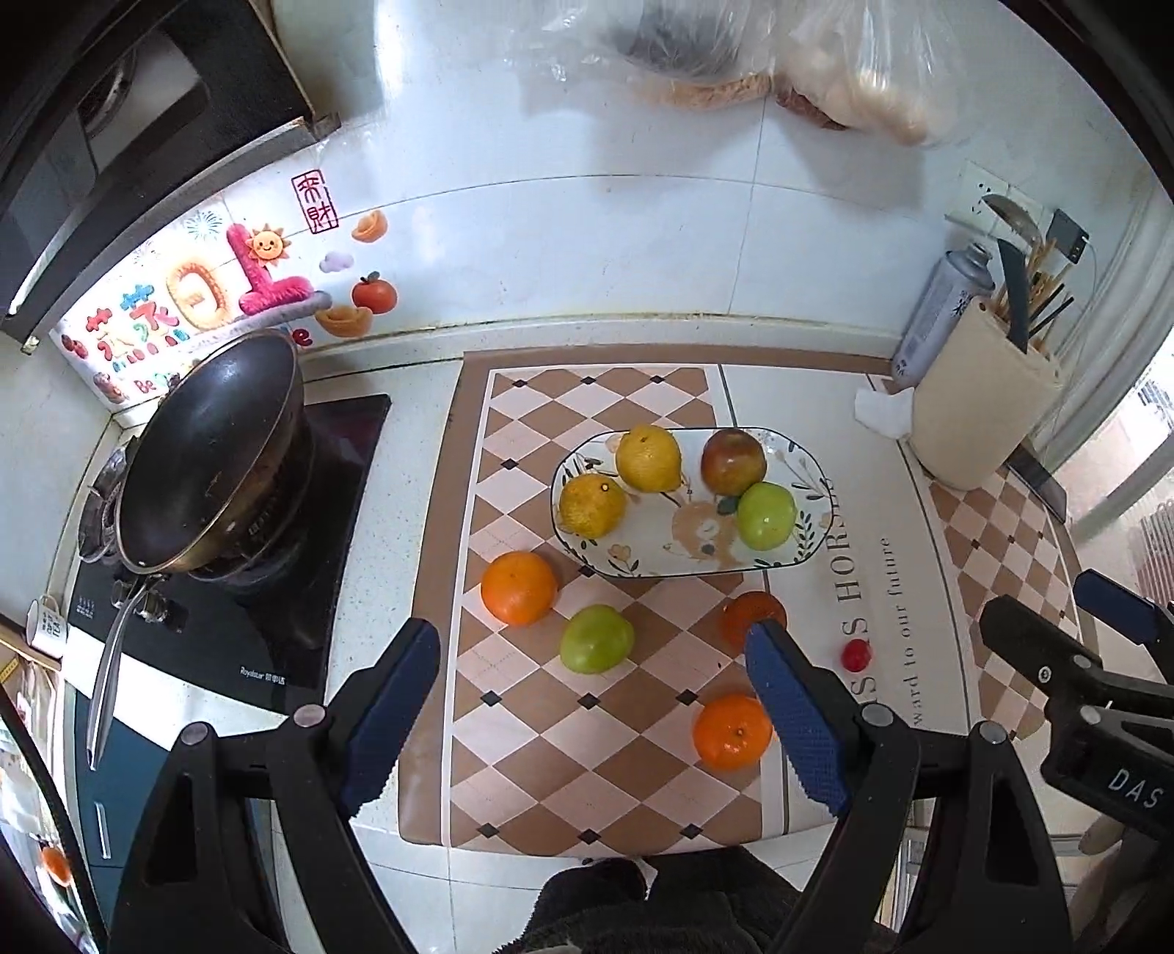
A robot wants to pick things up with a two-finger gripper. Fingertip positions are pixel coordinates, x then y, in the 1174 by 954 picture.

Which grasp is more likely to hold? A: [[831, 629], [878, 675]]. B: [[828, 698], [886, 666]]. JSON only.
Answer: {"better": "A", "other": "slips"}

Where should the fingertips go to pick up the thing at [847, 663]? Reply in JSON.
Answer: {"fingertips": [[843, 633], [859, 682]]}

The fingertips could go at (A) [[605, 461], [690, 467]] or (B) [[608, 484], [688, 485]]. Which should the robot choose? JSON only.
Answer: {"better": "A", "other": "slips"}

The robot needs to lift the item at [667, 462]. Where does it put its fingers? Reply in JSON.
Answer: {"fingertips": [[605, 459], [690, 470]]}

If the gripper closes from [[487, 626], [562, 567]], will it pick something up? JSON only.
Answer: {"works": true}

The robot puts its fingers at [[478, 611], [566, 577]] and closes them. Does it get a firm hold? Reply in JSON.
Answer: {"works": true}

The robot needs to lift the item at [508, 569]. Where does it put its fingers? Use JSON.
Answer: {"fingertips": [[479, 616], [563, 569]]}

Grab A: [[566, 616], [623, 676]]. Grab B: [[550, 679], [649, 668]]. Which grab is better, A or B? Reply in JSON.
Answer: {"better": "A", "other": "slips"}

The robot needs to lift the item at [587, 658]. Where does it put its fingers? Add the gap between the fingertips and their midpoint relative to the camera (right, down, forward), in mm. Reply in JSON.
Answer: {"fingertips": [[547, 651], [645, 638]], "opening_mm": 80, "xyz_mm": [5, 119, 352]}

